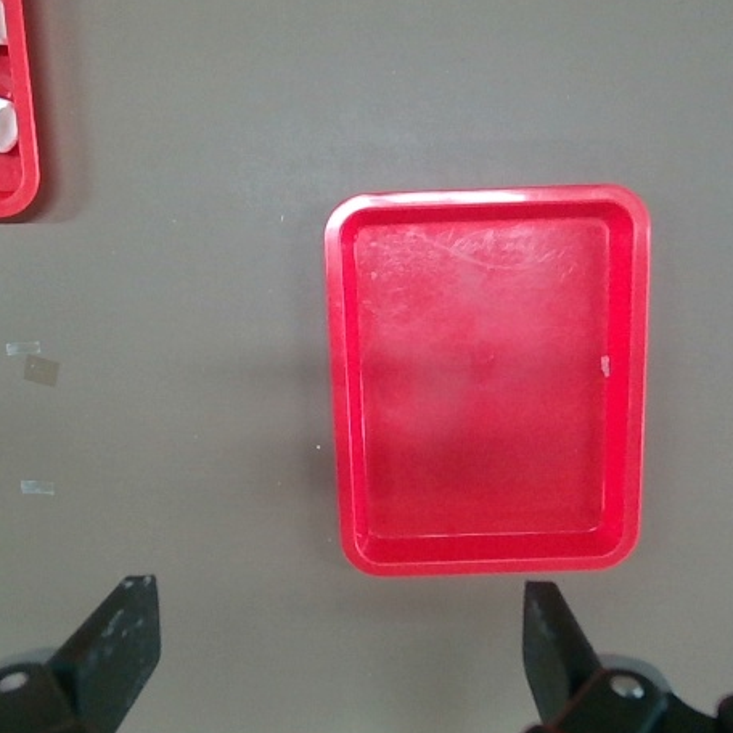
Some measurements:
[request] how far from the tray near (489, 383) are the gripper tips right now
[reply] approx. 0.405 m
